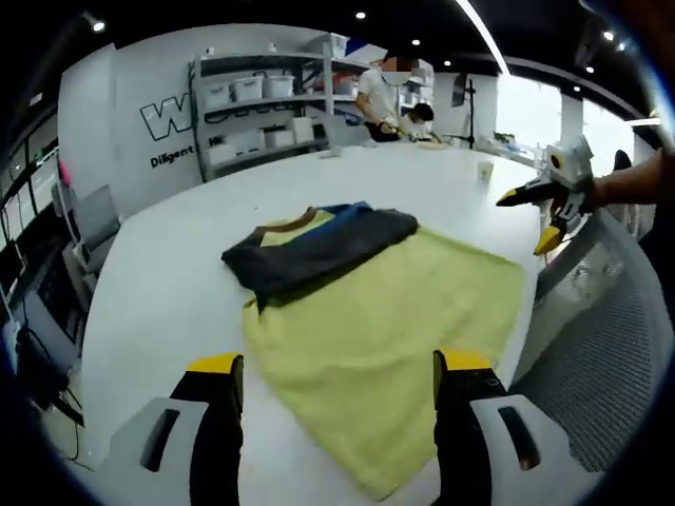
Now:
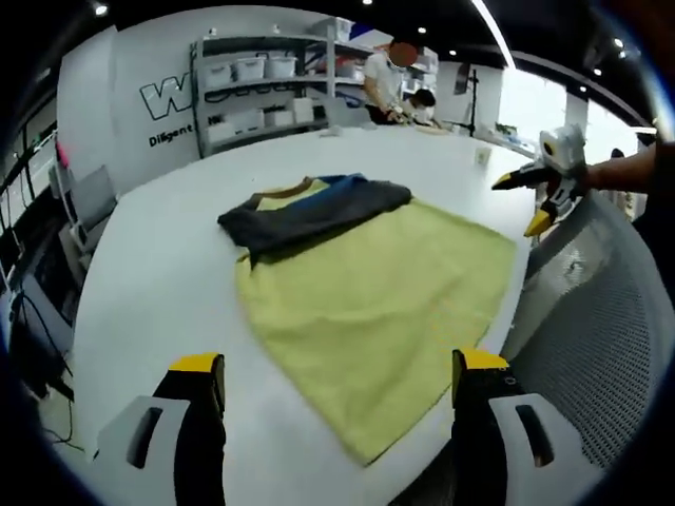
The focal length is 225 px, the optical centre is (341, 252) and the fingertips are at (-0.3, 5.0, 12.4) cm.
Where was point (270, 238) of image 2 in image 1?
[278, 280]
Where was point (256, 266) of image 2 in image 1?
[264, 310]
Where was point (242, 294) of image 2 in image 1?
[250, 339]
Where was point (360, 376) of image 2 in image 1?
[371, 424]
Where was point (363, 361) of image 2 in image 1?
[374, 407]
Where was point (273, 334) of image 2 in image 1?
[285, 384]
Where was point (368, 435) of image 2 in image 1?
[380, 475]
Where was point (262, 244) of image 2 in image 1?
[269, 286]
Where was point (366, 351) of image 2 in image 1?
[377, 398]
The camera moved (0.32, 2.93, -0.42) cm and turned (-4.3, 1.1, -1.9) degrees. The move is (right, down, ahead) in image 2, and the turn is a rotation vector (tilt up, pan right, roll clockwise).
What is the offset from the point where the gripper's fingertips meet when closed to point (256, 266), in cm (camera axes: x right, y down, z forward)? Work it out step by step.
Same point in image 1: (264, 310)
Lens distortion: too large to triangulate
Depth ≈ 25.1 cm
Right of the camera ≈ -10.0 cm
Down from the camera ≈ 1.6 cm
From the fingertips = (right, down, depth) - fingertips = (-10.0, 1.6, 25.1) - (-0.3, 5.0, 12.4) = (-9.7, -3.4, 12.7) cm
Between the fingers? no
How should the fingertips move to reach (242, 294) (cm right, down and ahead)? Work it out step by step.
Same point in image 1: (250, 339)
Lens distortion: too large to triangulate
Depth ≈ 21.3 cm
Right of the camera ≈ -10.3 cm
Down from the camera ≈ 4.3 cm
From the fingertips = (right, down, depth) - fingertips = (-10.3, 4.3, 21.3) - (-0.3, 5.0, 12.4) = (-10.0, -0.7, 8.9) cm
Between the fingers? no
